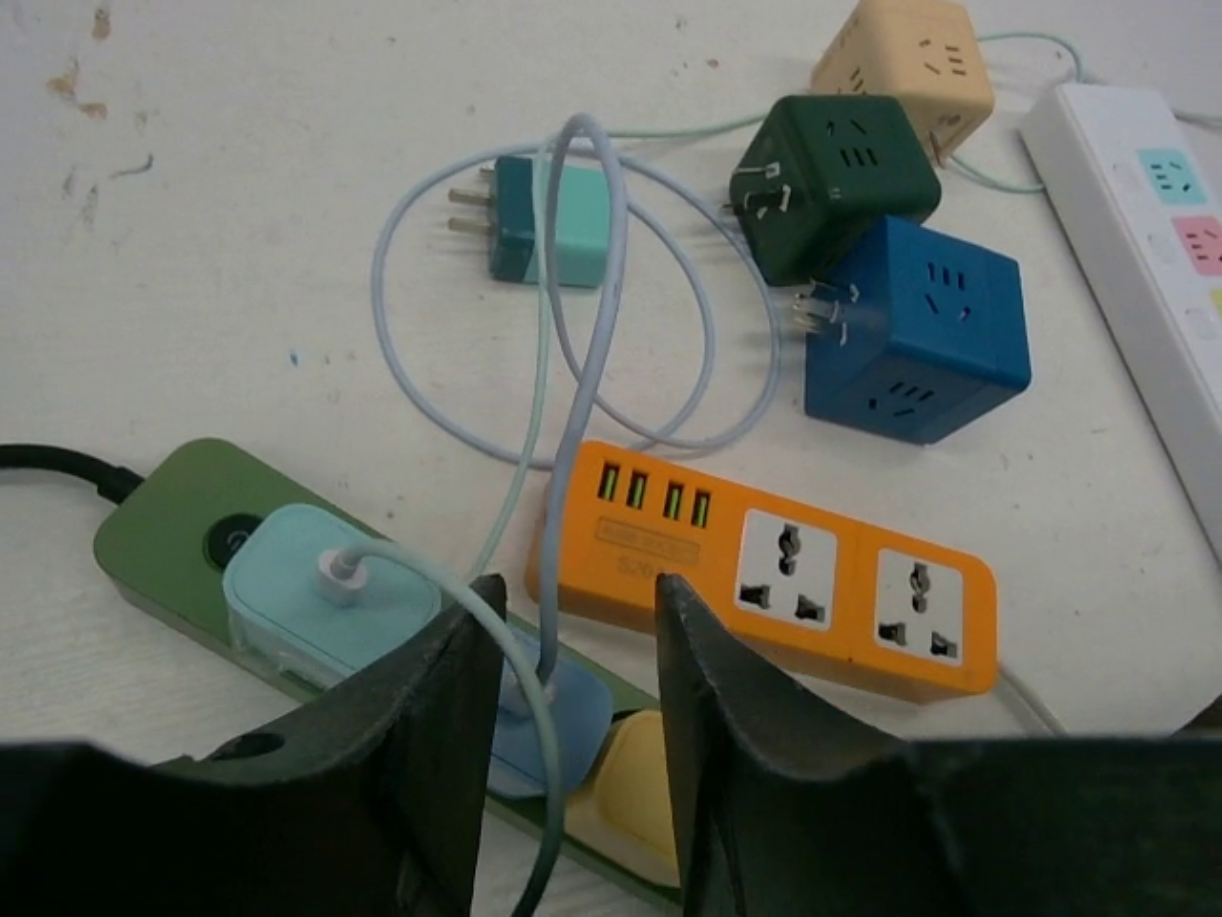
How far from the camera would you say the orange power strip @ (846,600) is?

About 24.0cm.

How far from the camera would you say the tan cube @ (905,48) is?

About 31.2cm.

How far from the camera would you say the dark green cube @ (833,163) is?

About 27.5cm.

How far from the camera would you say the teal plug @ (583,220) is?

About 27.1cm.

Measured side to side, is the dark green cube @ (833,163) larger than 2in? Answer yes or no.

Yes

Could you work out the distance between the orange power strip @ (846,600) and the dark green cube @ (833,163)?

Straight line: 16.0cm.

